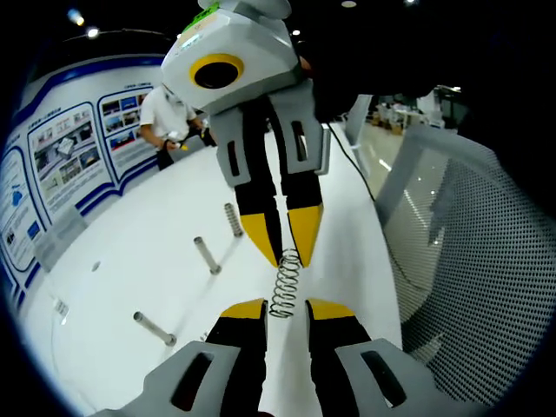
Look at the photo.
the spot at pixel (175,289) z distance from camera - 8.2 in
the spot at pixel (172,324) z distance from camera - 6.4 in
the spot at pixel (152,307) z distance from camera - 7.1 in
